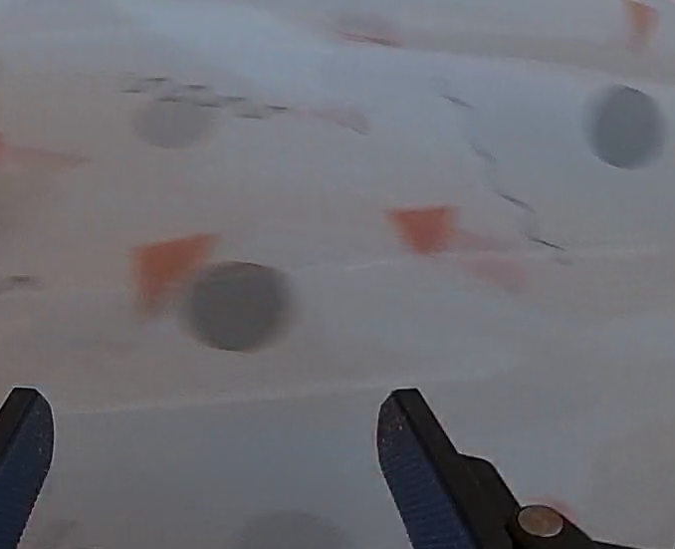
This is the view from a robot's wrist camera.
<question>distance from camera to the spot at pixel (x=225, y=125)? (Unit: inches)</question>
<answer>Roughly 8.9 inches.</answer>
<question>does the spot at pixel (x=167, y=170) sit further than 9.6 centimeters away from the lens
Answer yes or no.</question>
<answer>Yes</answer>
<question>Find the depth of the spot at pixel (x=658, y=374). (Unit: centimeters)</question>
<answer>Depth: 17.9 centimeters.</answer>
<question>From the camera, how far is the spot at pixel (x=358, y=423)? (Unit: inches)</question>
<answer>That's 6.3 inches.</answer>
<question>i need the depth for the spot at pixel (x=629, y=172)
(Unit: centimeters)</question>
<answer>21.5 centimeters from the camera.</answer>
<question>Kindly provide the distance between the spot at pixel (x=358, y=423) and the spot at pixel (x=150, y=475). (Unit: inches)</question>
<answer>Roughly 2.2 inches in a straight line.</answer>
